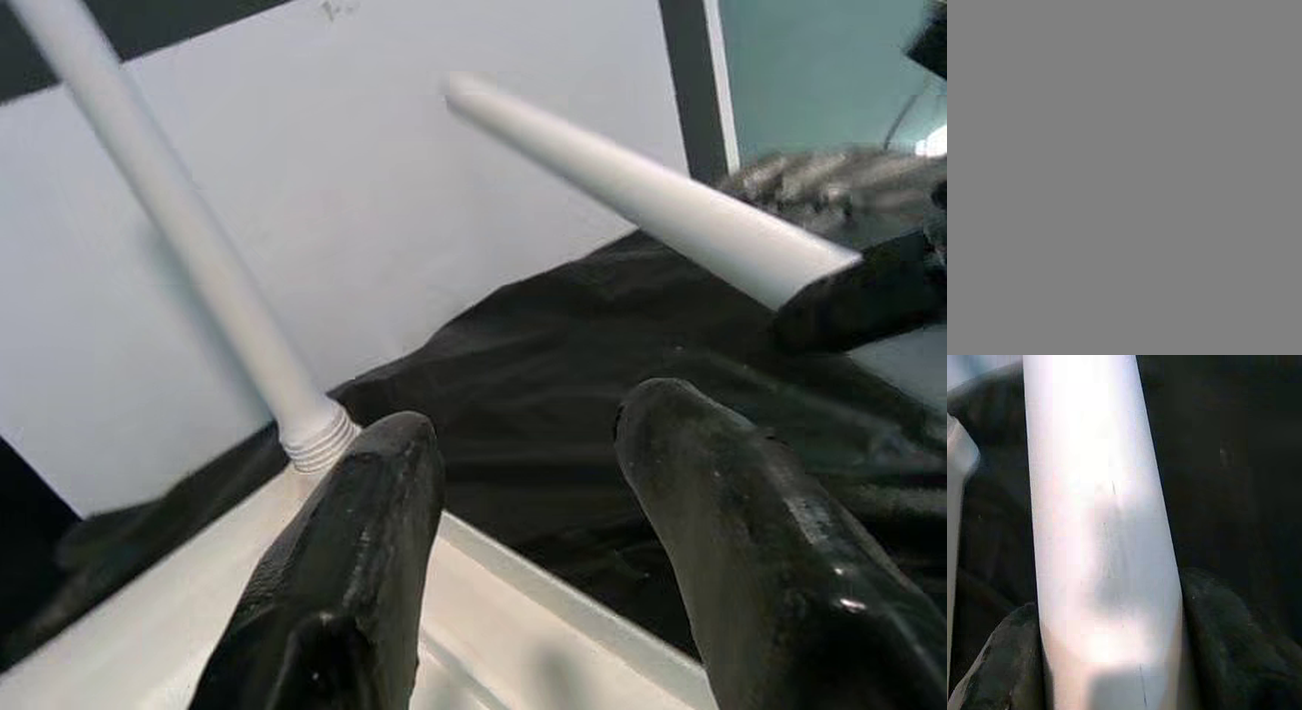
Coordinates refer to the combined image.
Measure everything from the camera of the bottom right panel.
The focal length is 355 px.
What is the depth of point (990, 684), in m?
0.062
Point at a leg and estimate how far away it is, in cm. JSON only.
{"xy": [1089, 486], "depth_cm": 8.8}
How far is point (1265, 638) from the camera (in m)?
0.062
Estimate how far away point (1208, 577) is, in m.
0.084
